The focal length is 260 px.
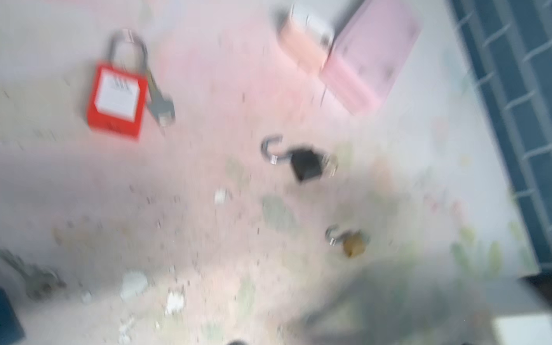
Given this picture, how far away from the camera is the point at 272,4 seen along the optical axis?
1.151ft

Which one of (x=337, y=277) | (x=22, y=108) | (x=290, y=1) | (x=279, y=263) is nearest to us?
(x=22, y=108)

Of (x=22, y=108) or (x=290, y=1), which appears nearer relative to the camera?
(x=22, y=108)

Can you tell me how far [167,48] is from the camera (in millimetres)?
254

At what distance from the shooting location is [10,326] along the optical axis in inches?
4.83

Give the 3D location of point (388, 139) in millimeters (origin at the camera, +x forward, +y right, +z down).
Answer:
(393, 145, -37)

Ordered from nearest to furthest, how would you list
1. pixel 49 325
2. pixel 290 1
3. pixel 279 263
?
pixel 49 325 < pixel 279 263 < pixel 290 1

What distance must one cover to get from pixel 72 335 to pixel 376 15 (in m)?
0.47

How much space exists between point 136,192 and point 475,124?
1.854 ft

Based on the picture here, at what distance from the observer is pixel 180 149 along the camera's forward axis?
22.9cm

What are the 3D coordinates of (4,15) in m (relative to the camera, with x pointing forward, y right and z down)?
(0.186, -0.212, -0.116)

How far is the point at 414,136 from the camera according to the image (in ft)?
1.40

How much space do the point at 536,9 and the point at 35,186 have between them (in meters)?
0.77

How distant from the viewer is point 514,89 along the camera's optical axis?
0.59 m

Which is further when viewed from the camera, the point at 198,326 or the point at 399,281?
the point at 399,281

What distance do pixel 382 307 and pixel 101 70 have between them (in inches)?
13.69

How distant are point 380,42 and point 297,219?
0.813 feet

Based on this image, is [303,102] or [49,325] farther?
[303,102]

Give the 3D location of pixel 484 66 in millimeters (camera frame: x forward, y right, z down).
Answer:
(630, 395, -185)

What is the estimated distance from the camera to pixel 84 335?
0.488 ft

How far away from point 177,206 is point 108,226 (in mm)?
56

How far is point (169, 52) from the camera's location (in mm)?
253

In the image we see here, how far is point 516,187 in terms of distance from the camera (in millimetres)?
583
